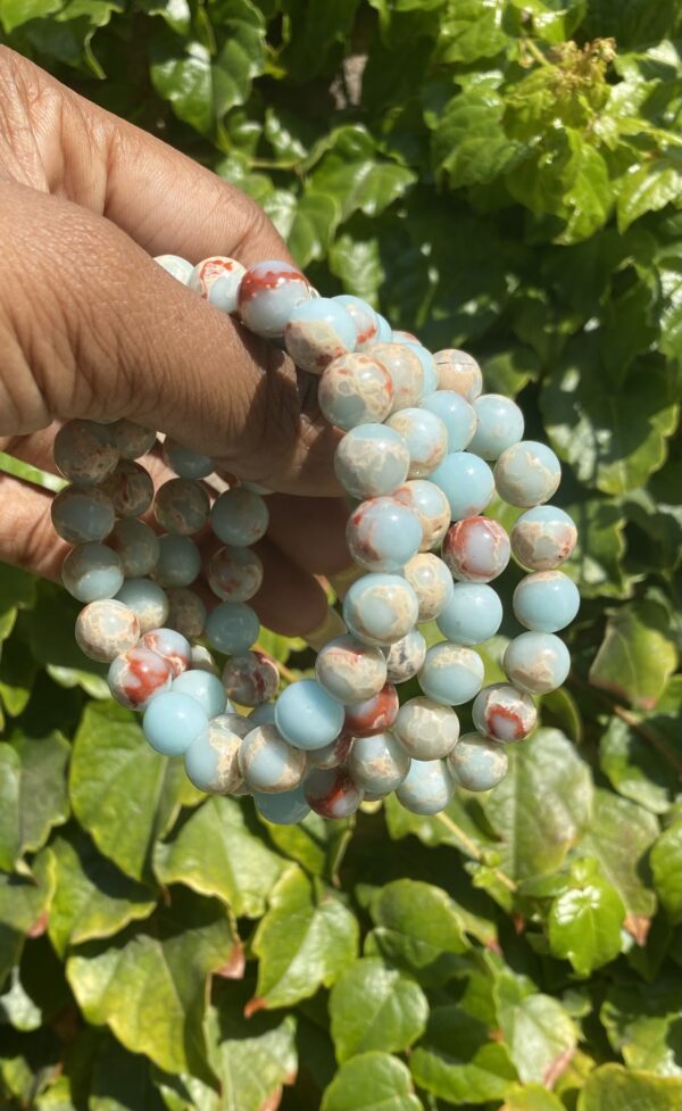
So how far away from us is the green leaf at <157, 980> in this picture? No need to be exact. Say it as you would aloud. Thirty-four centimetres
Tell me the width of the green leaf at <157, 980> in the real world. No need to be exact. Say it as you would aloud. Four centimetres
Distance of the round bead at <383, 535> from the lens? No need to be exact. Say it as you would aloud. Nineteen centimetres
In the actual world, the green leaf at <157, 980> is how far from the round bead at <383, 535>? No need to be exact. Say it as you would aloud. Nineteen centimetres
